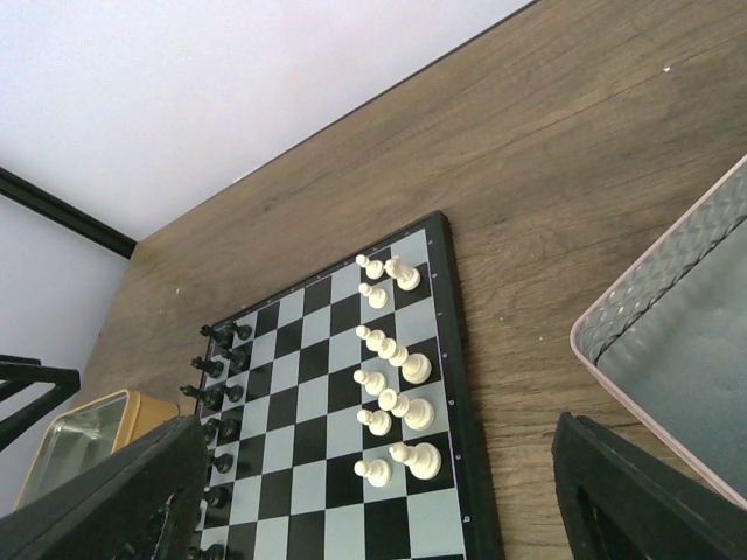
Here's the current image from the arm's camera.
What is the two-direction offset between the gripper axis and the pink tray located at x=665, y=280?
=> right by 15.0 cm, down by 2.8 cm
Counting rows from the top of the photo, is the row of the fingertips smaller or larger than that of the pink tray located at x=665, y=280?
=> larger
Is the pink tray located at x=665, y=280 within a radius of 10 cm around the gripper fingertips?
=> no
